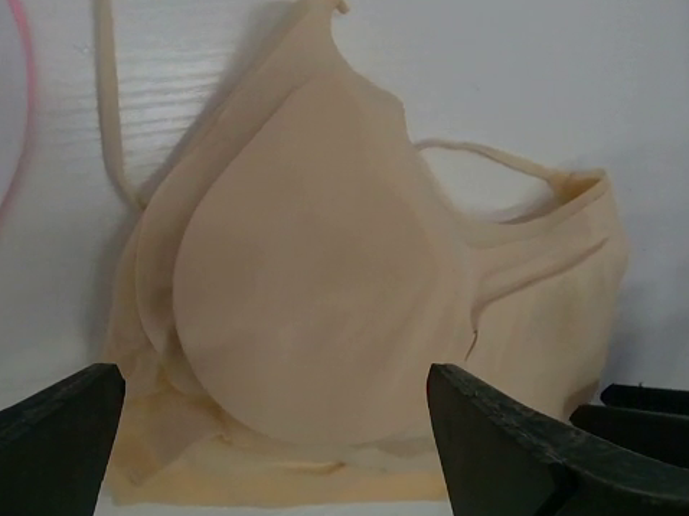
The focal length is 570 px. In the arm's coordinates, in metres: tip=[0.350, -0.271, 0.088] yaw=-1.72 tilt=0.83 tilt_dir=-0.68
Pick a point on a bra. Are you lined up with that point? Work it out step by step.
Bra: pixel (301, 268)
Where the gripper would land if lowered vertically: (208, 335)
Offset right in the image ≈ 0.035 m
Offset up in the image ≈ 0.020 m
Image right, in the arm's axes = (cos(yaw), sin(yaw)) = (cos(-1.72), sin(-1.72)) = (-0.149, -0.989)
Image up, in the arm's axes = (-sin(yaw), cos(yaw)) = (0.989, -0.149)
Move = offset right * image right + offset up * image up = 0.035 * (-0.149, -0.989) + 0.020 * (0.989, -0.149) = (0.015, -0.038) m
New position = tip + move = (0.350, -0.271) + (0.015, -0.038) = (0.365, -0.309) m
Length of the move = sqrt(0.015^2 + (-0.038)^2) = 0.041 m
Lined up (within 0.02 m)? 0.041 >= 0.02, so no
